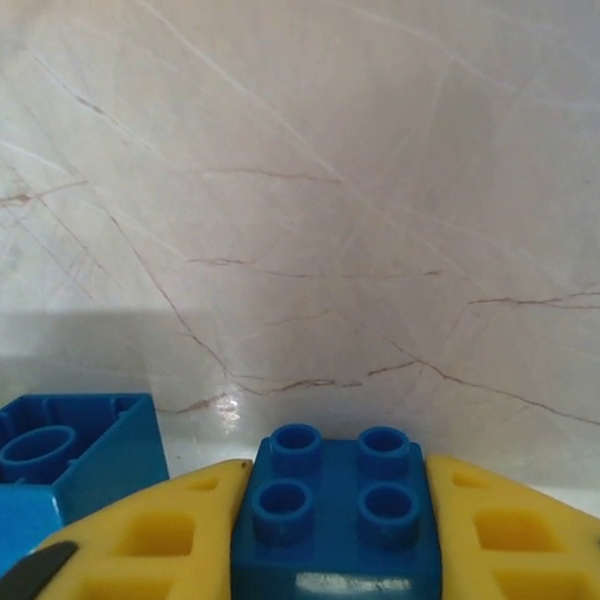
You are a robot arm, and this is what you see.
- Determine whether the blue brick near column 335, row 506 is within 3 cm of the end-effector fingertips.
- yes
